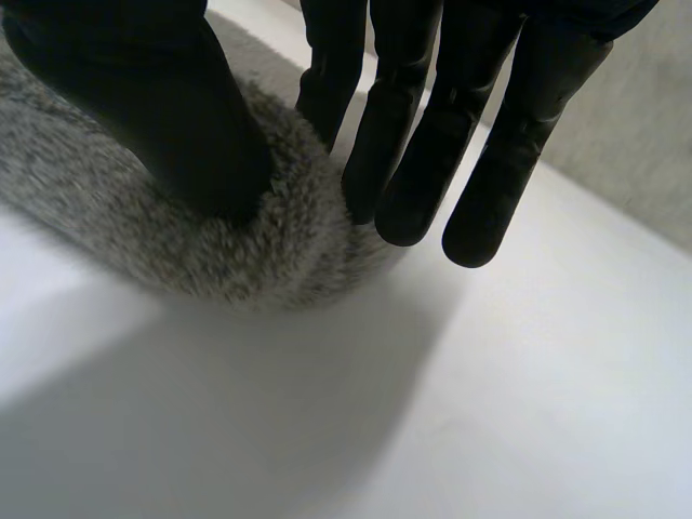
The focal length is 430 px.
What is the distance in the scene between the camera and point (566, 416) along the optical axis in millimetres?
309

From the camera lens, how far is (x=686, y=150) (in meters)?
0.512

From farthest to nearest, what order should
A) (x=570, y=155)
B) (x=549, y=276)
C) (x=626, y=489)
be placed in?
(x=570, y=155) → (x=549, y=276) → (x=626, y=489)

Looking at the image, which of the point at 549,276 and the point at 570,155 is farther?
the point at 570,155

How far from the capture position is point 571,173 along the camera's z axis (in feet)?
1.892

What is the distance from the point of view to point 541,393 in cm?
31.5

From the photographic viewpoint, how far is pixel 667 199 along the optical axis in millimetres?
536

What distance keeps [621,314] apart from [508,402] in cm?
19.8

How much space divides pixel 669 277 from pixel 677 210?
0.338 feet

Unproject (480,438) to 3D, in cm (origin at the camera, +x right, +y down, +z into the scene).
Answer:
(9.0, 11.9, 27.6)

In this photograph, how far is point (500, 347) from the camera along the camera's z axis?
1.088 feet

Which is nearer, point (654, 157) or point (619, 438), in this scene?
point (619, 438)

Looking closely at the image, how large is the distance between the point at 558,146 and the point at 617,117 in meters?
0.074

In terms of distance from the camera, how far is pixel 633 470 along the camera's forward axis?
0.979 feet

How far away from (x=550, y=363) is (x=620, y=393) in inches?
2.58

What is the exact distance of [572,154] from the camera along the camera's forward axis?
57.0 centimetres

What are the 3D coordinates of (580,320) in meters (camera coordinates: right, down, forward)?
(0.217, 0.059, 0.385)
